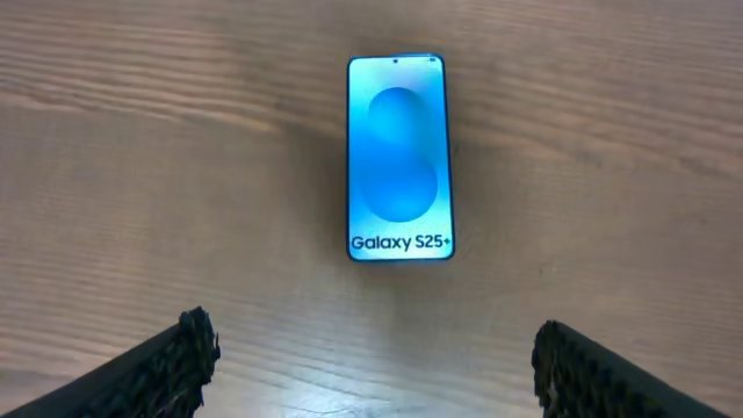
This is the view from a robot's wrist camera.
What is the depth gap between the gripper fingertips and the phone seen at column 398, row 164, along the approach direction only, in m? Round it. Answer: 0.19 m forward.
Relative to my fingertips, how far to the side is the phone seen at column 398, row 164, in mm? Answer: It's 18 mm to the right.
